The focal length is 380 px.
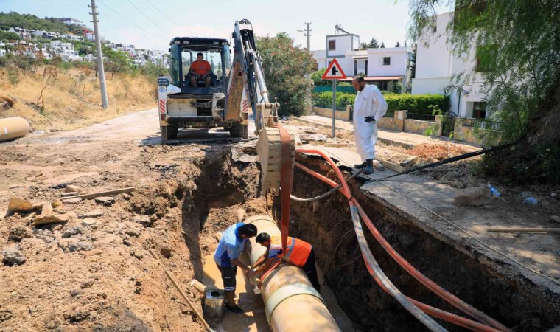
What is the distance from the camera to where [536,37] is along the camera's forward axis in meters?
5.84

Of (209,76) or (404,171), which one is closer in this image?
(404,171)

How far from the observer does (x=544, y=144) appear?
5.58 metres

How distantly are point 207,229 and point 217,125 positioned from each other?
338cm

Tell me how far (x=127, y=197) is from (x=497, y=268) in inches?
201

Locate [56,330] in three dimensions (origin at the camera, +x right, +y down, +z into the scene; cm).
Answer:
(-185, 136, 313)

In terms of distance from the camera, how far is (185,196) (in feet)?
23.9

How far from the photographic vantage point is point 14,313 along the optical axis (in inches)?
128

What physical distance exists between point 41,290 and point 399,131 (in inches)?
659

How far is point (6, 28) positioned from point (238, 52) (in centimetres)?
9511

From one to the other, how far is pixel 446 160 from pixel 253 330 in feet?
12.7

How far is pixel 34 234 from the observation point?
4.59m

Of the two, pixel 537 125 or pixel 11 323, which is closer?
pixel 11 323

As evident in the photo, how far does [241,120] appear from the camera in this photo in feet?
33.3

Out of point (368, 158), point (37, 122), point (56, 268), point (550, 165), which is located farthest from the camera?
point (37, 122)

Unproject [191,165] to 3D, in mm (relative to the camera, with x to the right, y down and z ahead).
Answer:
(-1884, -8, 8094)

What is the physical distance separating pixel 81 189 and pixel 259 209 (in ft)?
11.7

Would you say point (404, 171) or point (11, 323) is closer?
point (11, 323)

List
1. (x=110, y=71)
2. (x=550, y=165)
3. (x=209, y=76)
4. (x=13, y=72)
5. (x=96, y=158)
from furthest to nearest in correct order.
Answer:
(x=110, y=71) > (x=13, y=72) > (x=209, y=76) > (x=96, y=158) > (x=550, y=165)

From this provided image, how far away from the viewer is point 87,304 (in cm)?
345

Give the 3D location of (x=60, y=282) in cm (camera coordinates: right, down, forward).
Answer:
(-214, 114, 370)

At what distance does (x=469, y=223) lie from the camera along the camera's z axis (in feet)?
14.4

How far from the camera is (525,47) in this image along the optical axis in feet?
19.7
